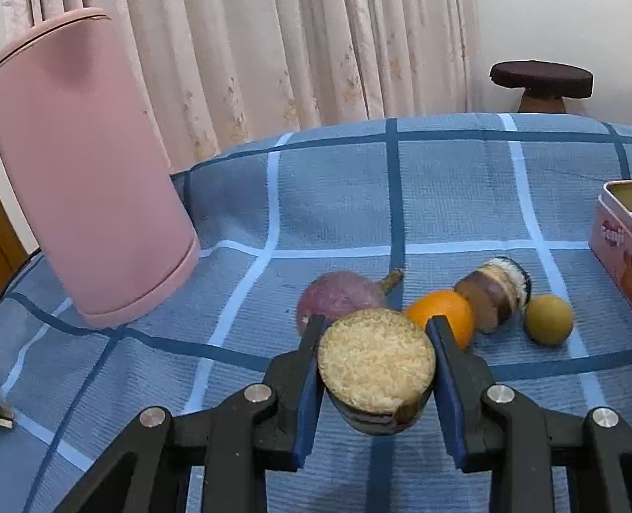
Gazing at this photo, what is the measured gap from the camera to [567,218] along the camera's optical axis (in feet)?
0.747

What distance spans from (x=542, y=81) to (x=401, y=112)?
81.8cm

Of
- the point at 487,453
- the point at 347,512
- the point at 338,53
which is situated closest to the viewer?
the point at 487,453

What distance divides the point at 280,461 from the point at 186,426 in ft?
0.081

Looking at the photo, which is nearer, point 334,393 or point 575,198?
point 334,393

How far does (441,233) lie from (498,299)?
0.097 meters

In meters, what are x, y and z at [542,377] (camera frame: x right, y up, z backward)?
(0.110, -0.063, -0.145)

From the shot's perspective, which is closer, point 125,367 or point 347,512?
point 347,512

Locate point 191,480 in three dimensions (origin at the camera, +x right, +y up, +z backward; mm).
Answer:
(-64, -106, -140)

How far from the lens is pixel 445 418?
81mm

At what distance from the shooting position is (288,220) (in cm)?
30.1

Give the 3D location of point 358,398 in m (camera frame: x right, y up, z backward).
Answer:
(0.010, -0.037, -0.089)

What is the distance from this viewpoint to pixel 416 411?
0.090 meters

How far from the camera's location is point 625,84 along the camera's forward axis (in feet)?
4.760

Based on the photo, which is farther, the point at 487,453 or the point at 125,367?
the point at 125,367

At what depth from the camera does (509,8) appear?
1689mm

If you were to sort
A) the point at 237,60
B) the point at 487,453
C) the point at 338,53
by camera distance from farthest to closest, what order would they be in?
1. the point at 338,53
2. the point at 237,60
3. the point at 487,453

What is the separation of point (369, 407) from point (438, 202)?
0.693 feet

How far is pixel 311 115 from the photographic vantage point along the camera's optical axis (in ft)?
4.024

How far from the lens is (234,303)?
238mm

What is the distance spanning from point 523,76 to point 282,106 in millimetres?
1335

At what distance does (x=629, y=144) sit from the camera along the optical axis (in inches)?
8.49

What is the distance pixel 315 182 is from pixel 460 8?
2.162 metres
